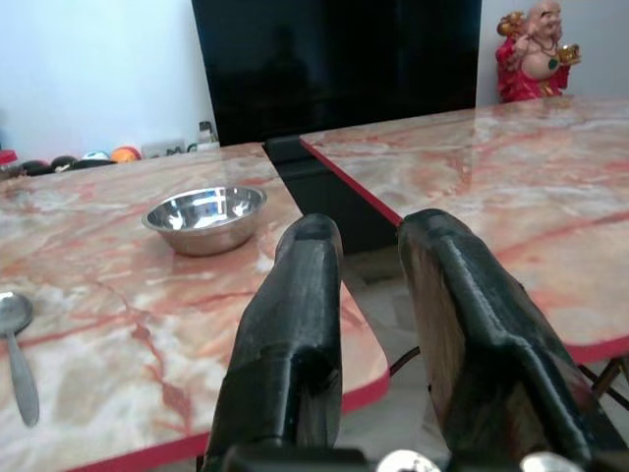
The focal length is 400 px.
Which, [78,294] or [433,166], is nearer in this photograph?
[78,294]

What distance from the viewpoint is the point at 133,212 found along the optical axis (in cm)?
57.5

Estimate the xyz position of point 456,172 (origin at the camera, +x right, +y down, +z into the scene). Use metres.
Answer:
(0.203, -0.084, 0.562)

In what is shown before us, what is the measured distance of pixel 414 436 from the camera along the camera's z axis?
3.002 ft

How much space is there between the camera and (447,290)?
68 millimetres

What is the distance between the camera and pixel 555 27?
1.40 meters

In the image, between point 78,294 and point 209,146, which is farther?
point 209,146

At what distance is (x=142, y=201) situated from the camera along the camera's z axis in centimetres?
63.3

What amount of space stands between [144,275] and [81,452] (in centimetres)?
19.8

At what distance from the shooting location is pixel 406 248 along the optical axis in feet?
0.31

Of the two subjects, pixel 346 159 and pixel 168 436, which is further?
pixel 346 159

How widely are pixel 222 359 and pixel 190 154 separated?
736 mm

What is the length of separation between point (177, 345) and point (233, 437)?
24.3 cm

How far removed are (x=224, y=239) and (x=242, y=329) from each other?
13.45 inches

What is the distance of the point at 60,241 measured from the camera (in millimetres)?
503

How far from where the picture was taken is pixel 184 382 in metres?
0.25

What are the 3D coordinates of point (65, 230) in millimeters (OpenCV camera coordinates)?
(-345, -1, 540)

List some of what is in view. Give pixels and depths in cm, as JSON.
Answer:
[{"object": "bowl", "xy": [205, 216], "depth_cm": 47.8}]
